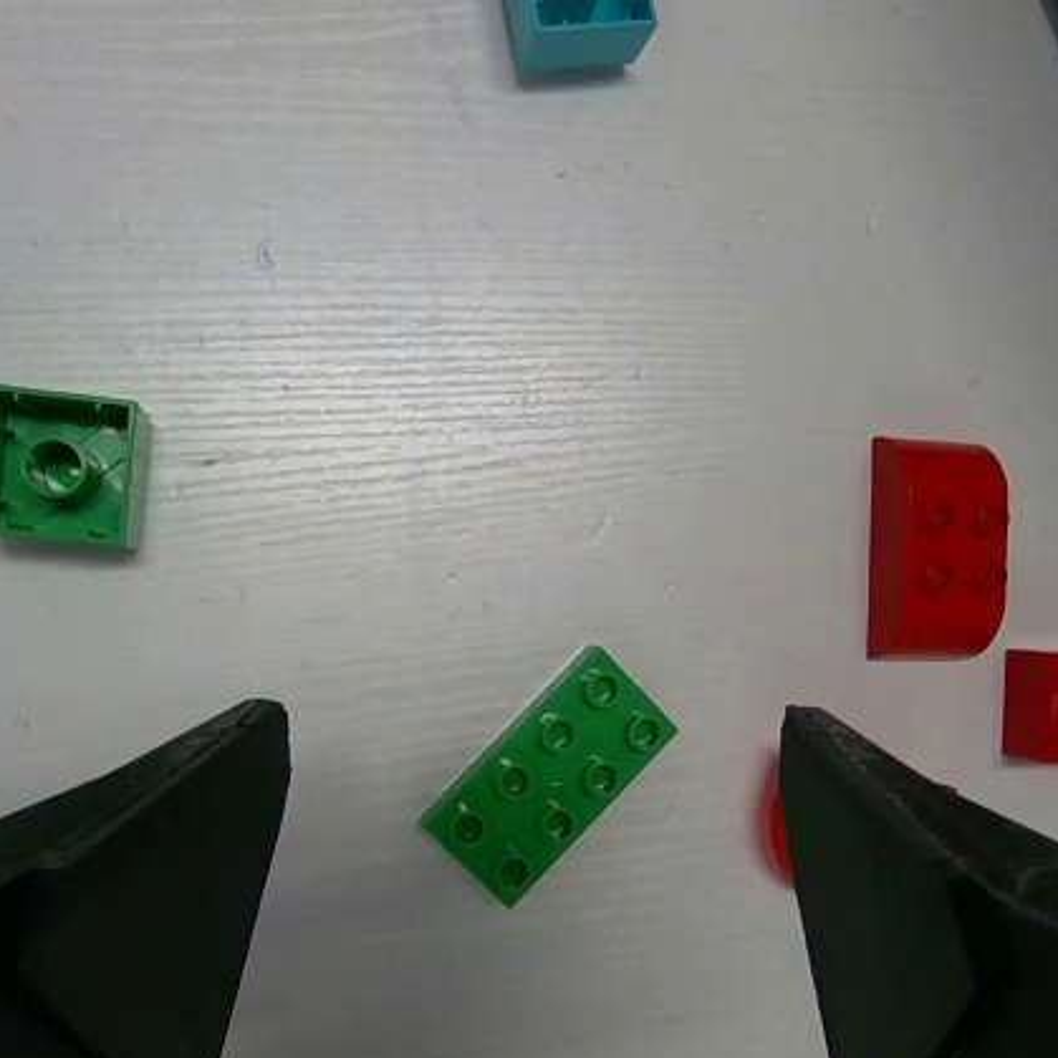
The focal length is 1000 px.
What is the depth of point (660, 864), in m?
0.269
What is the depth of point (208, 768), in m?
0.117
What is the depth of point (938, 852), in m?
0.089
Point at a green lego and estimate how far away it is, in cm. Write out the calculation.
Pixel: (546, 781)
Opposite edges: (463, 865), (636, 688)
Apparent size = √((636 − 463)² + (865 − 688)²) = 248 px
Physical size ≈ 6.2 cm
Depth = focal length × physical size ÷ apparent size = 1000 × 6.2 ÷ 248 = 25.0 cm
